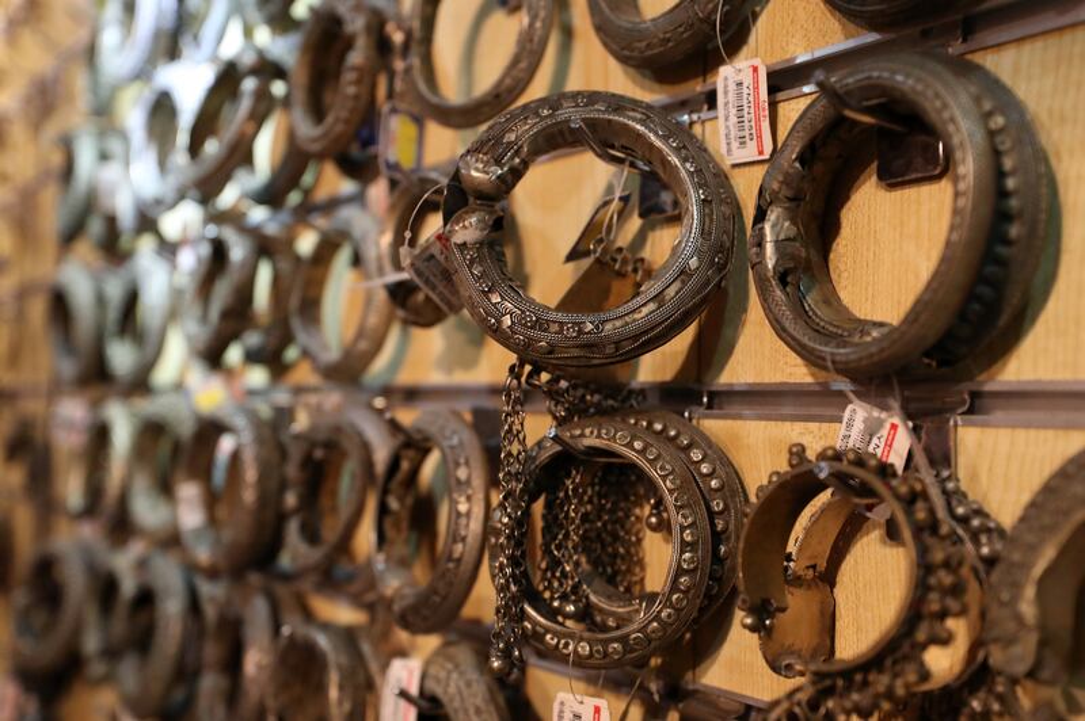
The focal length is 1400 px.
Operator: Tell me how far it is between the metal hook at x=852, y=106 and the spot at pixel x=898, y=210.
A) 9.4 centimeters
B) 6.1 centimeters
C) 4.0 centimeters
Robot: C) 4.0 centimeters
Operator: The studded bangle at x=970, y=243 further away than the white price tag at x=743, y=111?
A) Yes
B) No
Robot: B) No
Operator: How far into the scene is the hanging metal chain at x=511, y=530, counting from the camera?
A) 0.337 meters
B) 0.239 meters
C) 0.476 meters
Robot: C) 0.476 meters
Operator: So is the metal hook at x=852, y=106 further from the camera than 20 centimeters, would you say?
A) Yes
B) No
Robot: A) Yes
